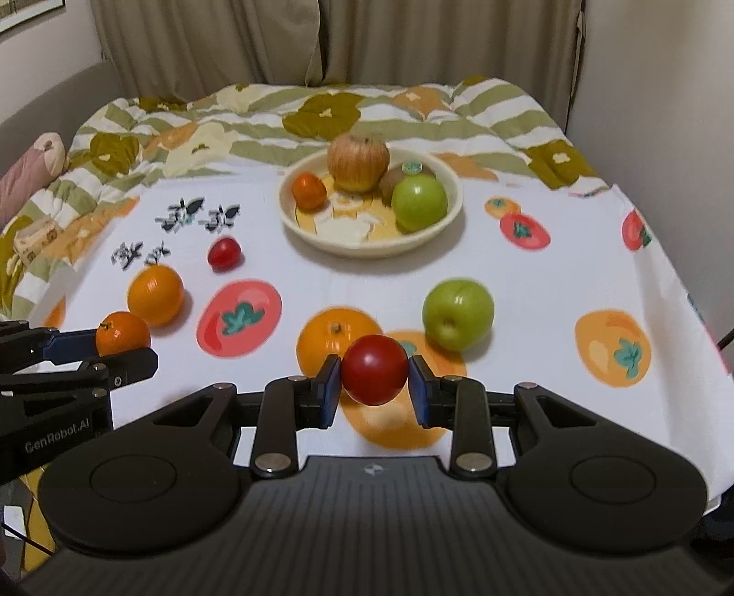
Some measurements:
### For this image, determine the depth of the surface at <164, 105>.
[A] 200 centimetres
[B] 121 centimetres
B

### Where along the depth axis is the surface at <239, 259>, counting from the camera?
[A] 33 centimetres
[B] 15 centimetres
A

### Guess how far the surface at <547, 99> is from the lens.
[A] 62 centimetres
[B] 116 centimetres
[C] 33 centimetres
B

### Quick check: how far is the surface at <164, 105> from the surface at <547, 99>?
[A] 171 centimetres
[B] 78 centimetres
A

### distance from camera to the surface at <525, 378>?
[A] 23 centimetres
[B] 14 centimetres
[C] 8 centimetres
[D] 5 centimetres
A

